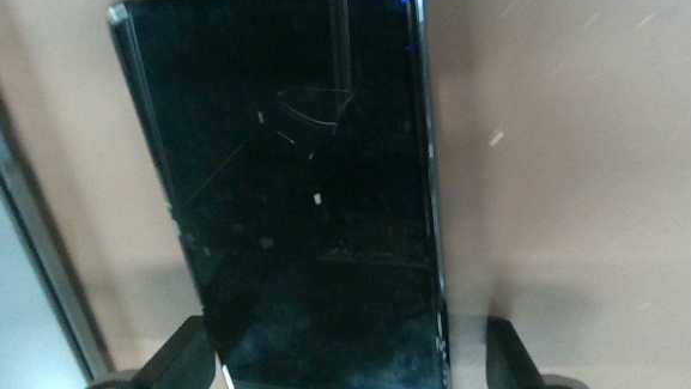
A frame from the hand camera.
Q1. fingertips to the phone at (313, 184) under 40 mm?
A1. nope

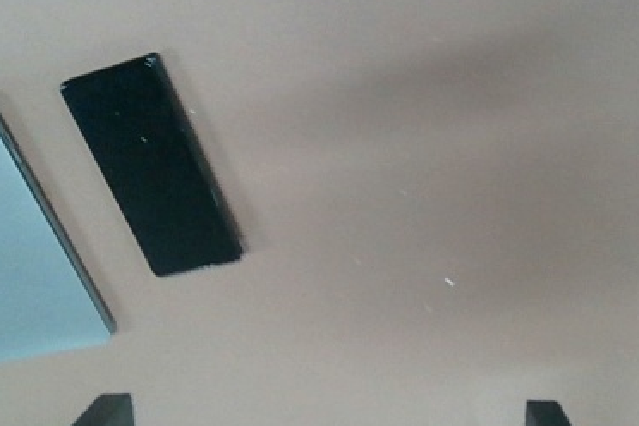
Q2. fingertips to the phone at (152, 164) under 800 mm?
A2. yep

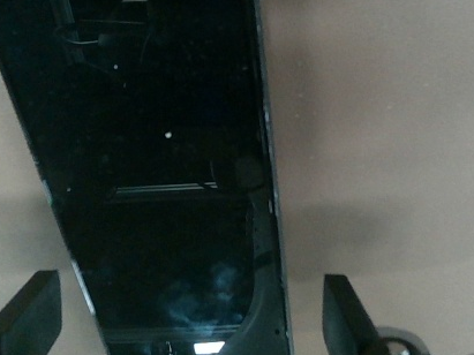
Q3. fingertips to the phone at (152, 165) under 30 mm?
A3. nope

